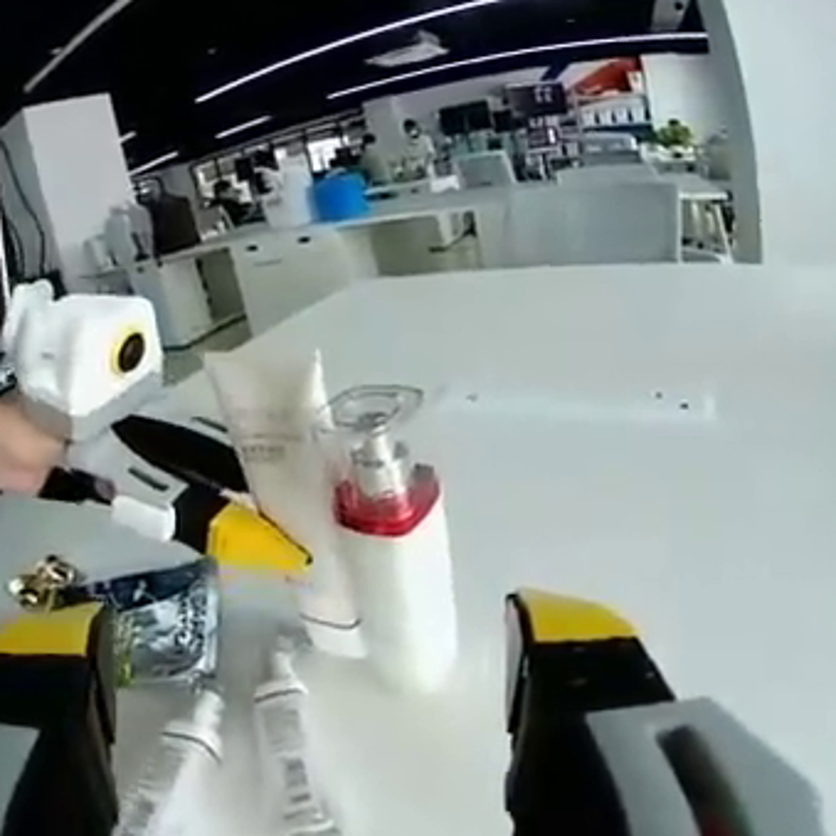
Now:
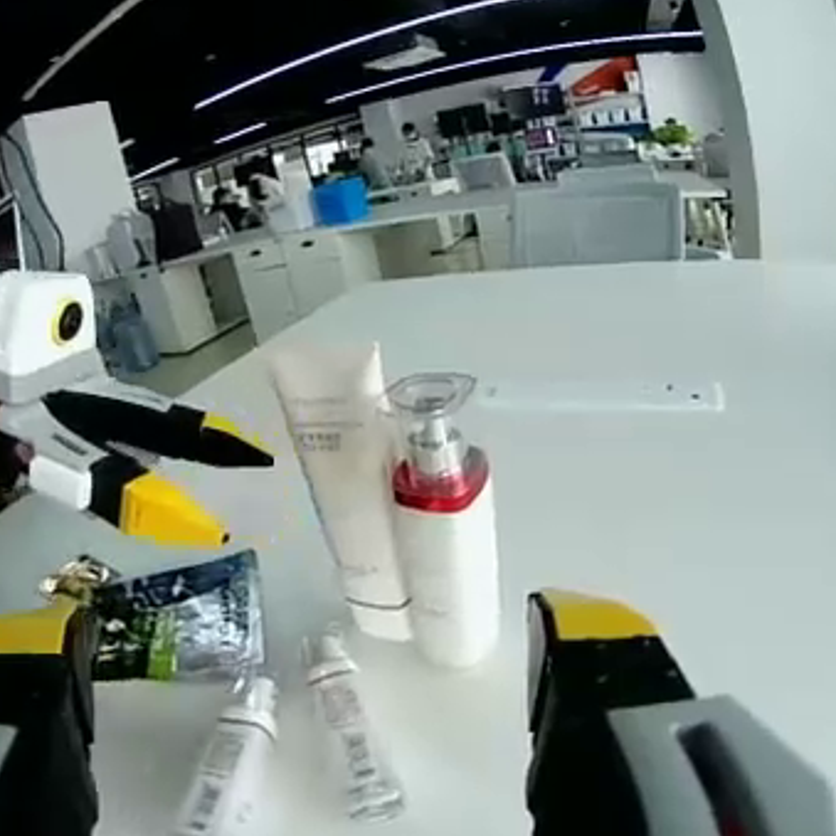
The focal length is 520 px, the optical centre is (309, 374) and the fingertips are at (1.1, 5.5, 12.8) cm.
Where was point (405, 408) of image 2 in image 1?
[345, 424]
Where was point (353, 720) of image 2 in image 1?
[294, 743]
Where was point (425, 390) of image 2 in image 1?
[367, 405]
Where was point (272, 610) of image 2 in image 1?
[229, 620]
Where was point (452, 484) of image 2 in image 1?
[395, 506]
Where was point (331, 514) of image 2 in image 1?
[279, 527]
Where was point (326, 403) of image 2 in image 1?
[268, 414]
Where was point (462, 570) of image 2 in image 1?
[409, 594]
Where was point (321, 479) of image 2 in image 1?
[267, 492]
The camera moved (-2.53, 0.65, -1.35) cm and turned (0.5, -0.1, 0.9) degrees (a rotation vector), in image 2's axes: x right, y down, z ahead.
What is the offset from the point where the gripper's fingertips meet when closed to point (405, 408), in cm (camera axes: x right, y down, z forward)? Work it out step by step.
In image 1: (345, 424)
Lens distortion: small
Corrected for the turn = (345, 424) rotated by (-0.5, 0.1, -0.9) degrees = (347, 428)
Shift in x = 347 - 405 = -58 px
Pixels from centre = 347 - 309 = 38 px
Depth = (focal length * move right - pixels from centre * move ahead) / shift = (520 * (-2.53) - 38 * (-1.35)) / (-58) = (-1315.6 - (-51.3)) / (-58) = -1264.3 / (-58) = 21.8 cm
Right of the camera = (x - centre x) * depth / focal length = (405 - 309) * 21.8 / 520 = 4.0 cm
Down from the camera = (y - centre y) * depth / focal length = (408 - 374) * 21.8 / 520 = 1.4 cm
From the fingertips = (right, down, depth) - fingertips = (4.0, 1.4, 21.8) - (1.1, 5.5, 12.8) = (2.9, -4.1, 9.0) cm
Is that point where the fingertips would close? no
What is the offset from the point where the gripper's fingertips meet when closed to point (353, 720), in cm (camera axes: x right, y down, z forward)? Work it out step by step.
In image 1: (294, 743)
Lens distortion: too large to triangulate
Depth: about 20.7 cm
Right of the camera: about 2.1 cm
Down from the camera: about 16.5 cm
From the fingertips = (right, down, depth) - fingertips = (2.1, 16.5, 20.7) - (1.1, 5.5, 12.8) = (1.0, 11.0, 7.9) cm
Is that point where the fingertips would close? no
